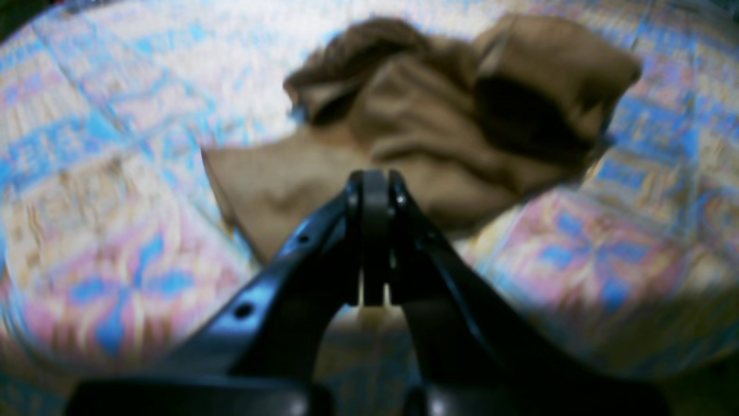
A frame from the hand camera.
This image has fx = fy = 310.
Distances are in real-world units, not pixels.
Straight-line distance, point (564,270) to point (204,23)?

approx. 59.8 cm

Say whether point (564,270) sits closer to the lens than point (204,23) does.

yes

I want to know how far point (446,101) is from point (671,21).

approx. 58.3 cm

